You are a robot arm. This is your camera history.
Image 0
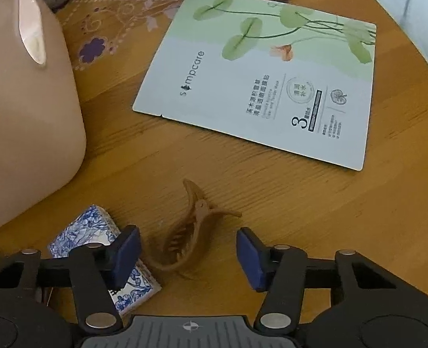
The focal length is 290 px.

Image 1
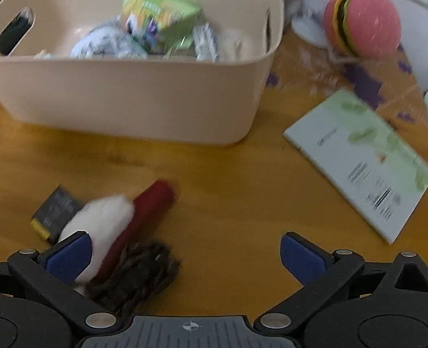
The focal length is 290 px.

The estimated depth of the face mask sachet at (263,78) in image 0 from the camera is 7.4 inches.
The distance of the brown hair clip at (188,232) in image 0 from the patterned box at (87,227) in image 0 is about 2.4 inches.
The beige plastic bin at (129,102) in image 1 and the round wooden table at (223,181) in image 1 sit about 4.5 inches from each other.
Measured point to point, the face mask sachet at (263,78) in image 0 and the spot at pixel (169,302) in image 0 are 6.1 inches apart.
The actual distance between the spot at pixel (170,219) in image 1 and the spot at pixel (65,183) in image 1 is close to 4.4 inches.
